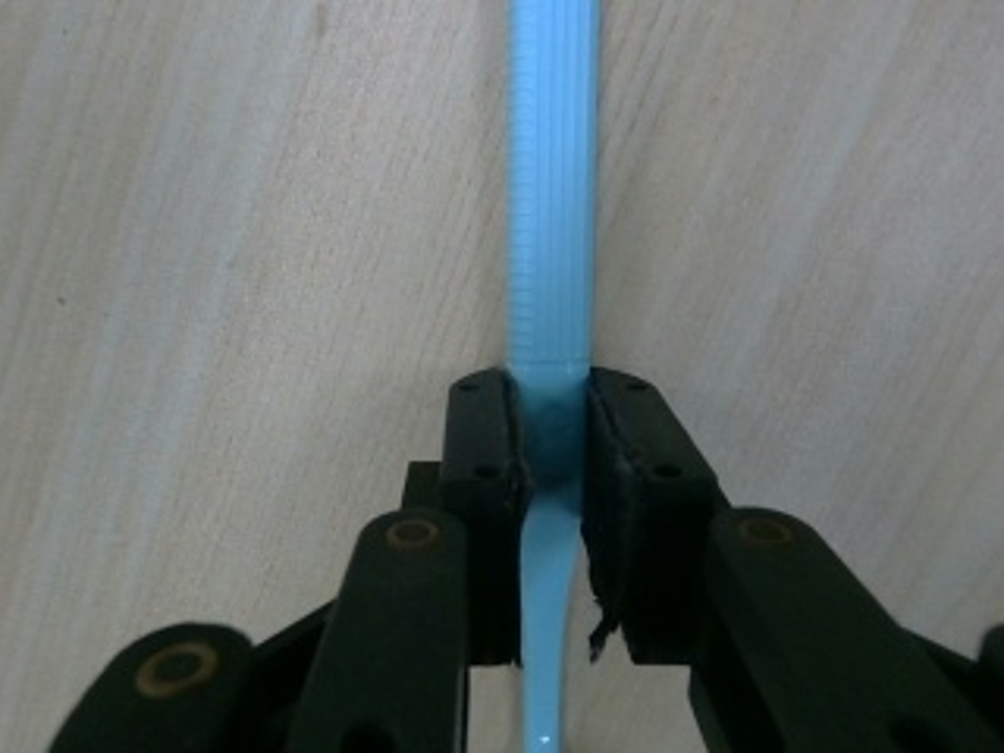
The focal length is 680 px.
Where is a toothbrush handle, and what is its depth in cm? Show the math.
Position in the image: (550, 283)
Edges: (508, 375), (587, 376)
Apparent size = √((587 - 508)² + (376 - 375)²) = 79 px
Real size ≈ 1.0 cm
Distance = focal length × real size / apparent size = 680 × 1.0 / 79 = 8.6 cm
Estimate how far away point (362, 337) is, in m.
0.109
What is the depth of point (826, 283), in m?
0.105
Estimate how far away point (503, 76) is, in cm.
9.7
